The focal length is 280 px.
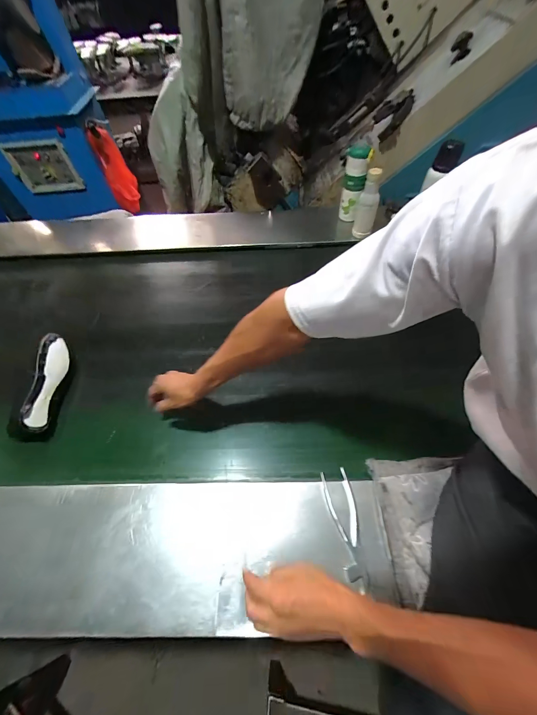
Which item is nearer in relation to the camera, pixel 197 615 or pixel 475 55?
pixel 197 615

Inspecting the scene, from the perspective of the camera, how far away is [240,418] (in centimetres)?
66.9

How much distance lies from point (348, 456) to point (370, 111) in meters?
1.266

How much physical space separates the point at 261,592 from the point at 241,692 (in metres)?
1.110

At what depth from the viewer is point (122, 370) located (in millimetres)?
797

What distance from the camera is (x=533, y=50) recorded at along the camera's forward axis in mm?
919

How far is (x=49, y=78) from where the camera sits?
1.471 metres

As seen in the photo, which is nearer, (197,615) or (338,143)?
(197,615)

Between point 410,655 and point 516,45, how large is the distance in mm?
1557

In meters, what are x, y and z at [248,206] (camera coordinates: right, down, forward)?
(-0.094, -0.711, 1.337)

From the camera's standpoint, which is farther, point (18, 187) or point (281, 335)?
point (18, 187)

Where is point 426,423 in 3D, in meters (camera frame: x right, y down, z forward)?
(0.321, 0.134, 0.577)

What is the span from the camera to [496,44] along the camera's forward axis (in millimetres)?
872

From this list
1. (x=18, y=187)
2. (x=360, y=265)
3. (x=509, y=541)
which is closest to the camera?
(x=360, y=265)

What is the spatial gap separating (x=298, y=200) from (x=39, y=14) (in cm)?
150.3

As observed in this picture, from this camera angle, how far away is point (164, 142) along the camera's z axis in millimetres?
1201

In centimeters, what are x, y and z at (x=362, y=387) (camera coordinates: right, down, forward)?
(20.9, 6.7, 62.8)

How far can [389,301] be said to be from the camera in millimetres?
285

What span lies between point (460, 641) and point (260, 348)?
0.390m

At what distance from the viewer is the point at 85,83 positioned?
162.4 centimetres

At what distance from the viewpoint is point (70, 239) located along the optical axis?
1385 millimetres

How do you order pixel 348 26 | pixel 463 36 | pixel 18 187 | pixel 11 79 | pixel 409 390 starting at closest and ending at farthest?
1. pixel 409 390
2. pixel 463 36
3. pixel 348 26
4. pixel 11 79
5. pixel 18 187

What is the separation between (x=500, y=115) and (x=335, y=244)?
2.320 feet
